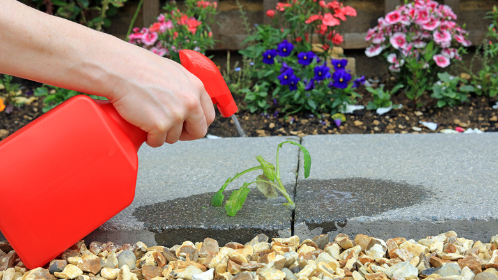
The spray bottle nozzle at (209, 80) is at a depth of 29 in.
